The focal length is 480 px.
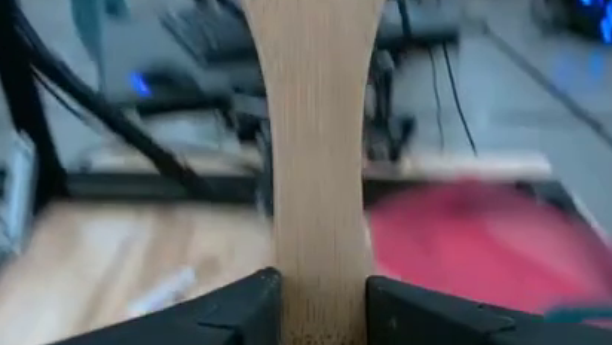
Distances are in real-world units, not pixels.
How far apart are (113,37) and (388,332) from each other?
125.5 cm

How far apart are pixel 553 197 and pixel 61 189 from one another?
70.2 cm

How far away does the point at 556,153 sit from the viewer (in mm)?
2724

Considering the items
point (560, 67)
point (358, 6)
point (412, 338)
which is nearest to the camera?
point (412, 338)

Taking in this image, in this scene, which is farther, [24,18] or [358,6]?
[24,18]

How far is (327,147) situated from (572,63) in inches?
180.27

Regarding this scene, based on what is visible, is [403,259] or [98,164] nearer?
[403,259]

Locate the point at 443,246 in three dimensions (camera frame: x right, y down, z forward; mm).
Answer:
(176, 96, 623)

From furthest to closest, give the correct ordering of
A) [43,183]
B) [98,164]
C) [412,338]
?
[98,164]
[43,183]
[412,338]

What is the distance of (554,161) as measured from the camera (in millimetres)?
2640

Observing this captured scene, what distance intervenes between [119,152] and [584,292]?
2.281 feet

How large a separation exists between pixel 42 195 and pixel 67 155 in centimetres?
7.7

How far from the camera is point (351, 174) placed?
0.105 meters

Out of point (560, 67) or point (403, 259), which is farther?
point (560, 67)

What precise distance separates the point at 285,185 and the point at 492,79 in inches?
153.78

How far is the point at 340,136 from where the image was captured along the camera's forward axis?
0.343 ft

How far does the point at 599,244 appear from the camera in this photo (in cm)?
53.9

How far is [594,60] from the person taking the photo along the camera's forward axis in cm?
413.6

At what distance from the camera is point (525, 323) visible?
0.202ft

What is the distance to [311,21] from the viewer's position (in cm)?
10.8

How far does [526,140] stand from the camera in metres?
2.839

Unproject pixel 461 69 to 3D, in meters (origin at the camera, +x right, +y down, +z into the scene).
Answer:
(1.201, -0.794, 3.872)

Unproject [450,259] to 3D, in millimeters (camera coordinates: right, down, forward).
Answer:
(179, 109, 600)
